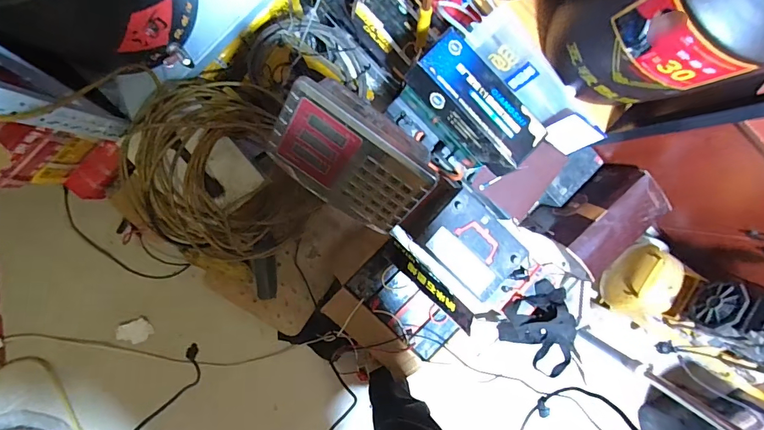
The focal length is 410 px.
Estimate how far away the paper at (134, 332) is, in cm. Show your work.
Opposite edges: (115, 338), (152, 325)
Physical span ≈ 11.8 cm
Span in pixels = √((152 - 115)² + (338 - 325)²) = 39 px
Depth = focal length · physical span / span in pixels = 410 · 11.8 / 39 = 124.1 cm
